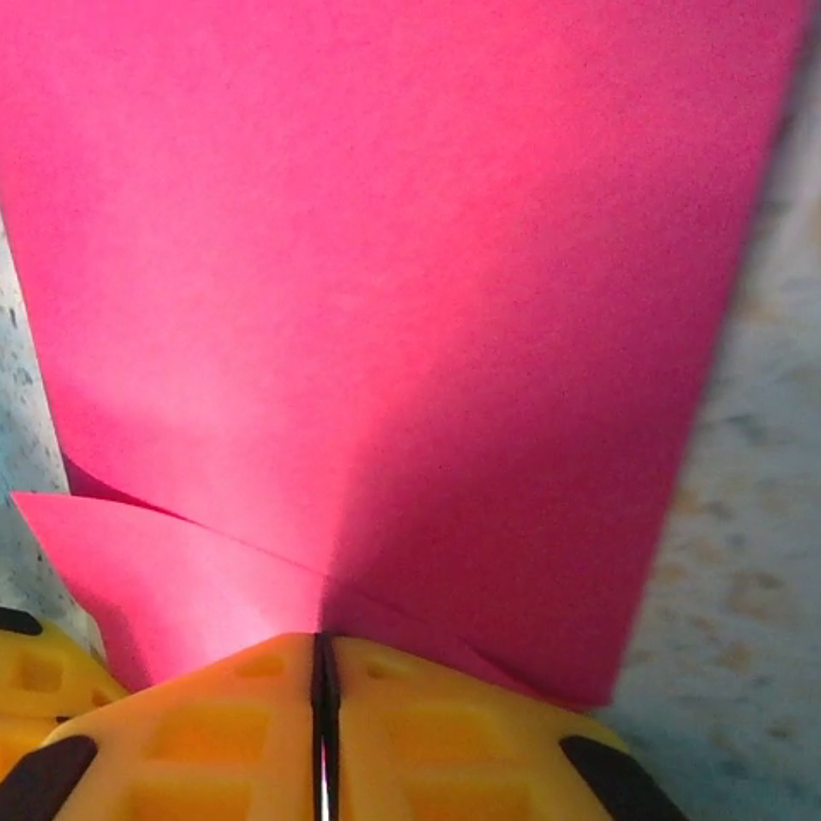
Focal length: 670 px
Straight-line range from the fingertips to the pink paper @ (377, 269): 2.2 in.
